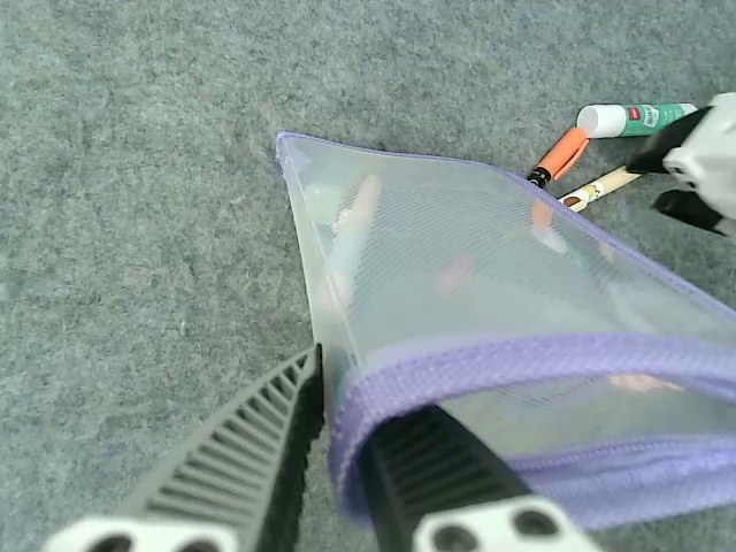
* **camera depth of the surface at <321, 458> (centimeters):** 27
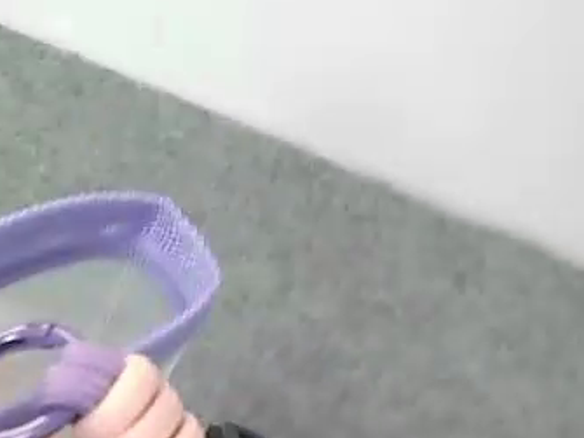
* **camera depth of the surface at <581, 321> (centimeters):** 47
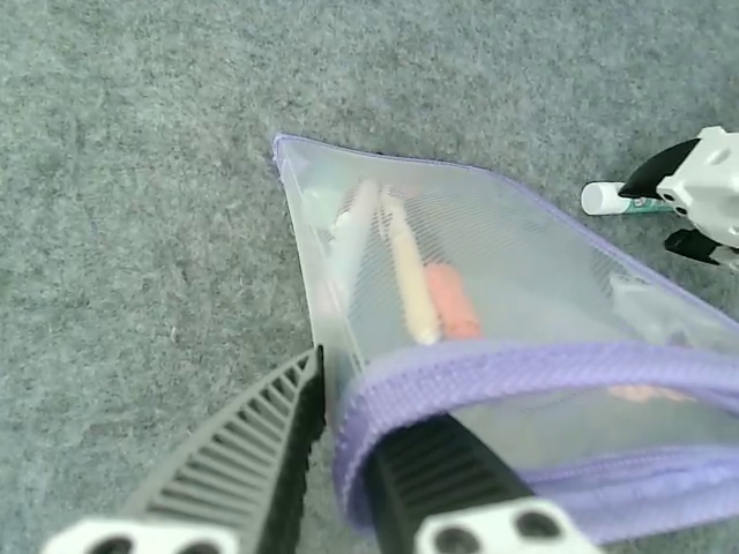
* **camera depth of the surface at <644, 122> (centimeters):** 36
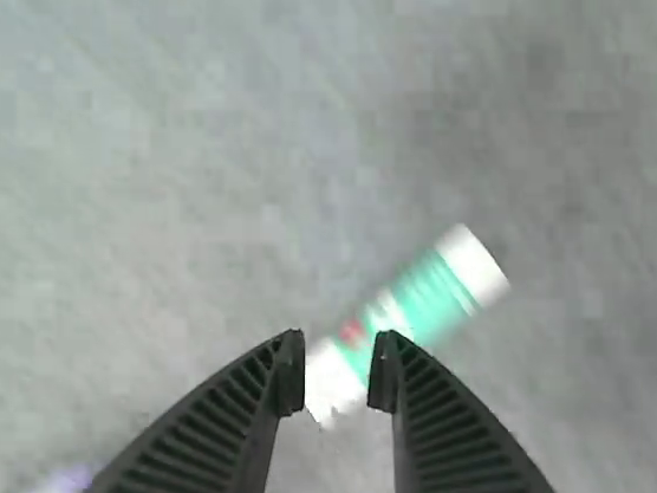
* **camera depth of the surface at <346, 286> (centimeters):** 20
